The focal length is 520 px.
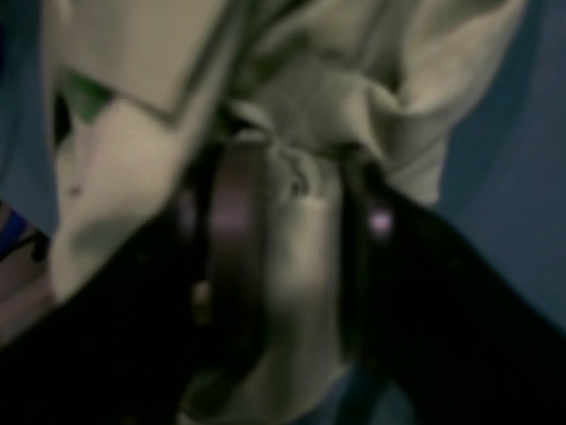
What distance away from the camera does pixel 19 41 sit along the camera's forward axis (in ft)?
1.304

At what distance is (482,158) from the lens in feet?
0.423

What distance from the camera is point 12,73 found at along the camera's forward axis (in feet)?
1.345

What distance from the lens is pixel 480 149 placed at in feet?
0.423
